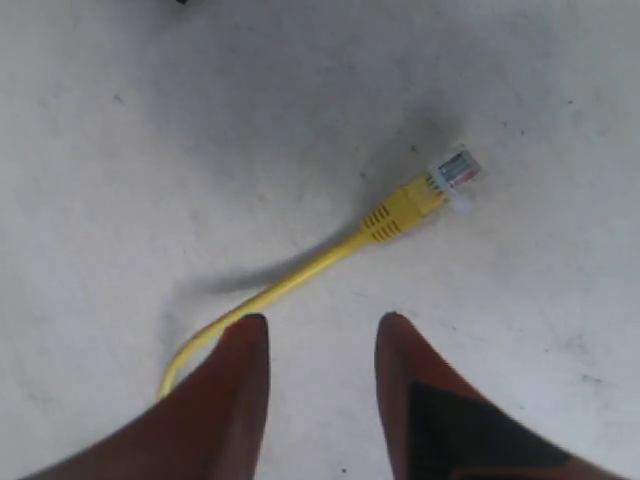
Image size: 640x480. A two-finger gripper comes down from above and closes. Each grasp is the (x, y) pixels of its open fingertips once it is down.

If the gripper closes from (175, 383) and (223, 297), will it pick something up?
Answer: No

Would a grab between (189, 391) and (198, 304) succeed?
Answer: No

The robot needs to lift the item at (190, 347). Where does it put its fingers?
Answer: [[172, 316], [222, 370]]

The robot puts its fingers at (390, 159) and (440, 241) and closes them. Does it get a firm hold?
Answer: Yes

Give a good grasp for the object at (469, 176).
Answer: [[380, 159], [446, 247]]

